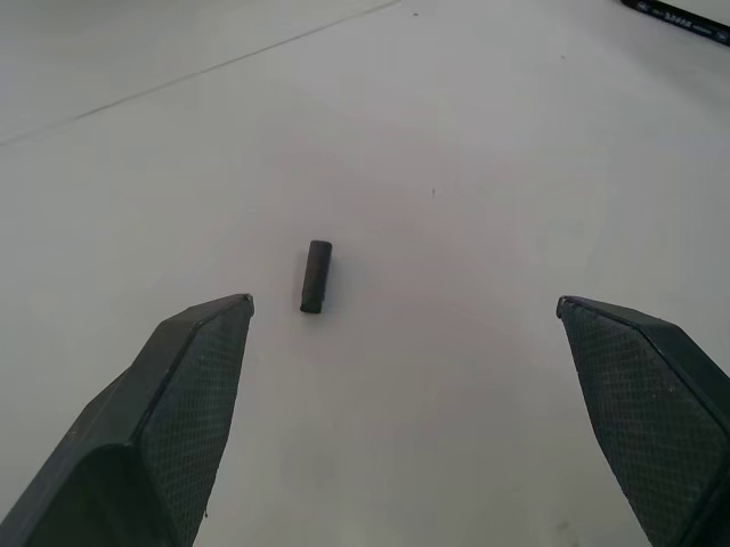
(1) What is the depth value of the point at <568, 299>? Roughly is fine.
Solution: 10cm, roughly.
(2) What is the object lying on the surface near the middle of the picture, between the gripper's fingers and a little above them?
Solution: It is a short, dark, rod-shaped piece that looks like a small cylinder.
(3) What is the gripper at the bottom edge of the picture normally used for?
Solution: Grasping and holding objects.
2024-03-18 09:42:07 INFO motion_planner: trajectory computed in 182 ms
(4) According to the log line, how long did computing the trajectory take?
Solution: 182 ms
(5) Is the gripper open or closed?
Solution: It is open.
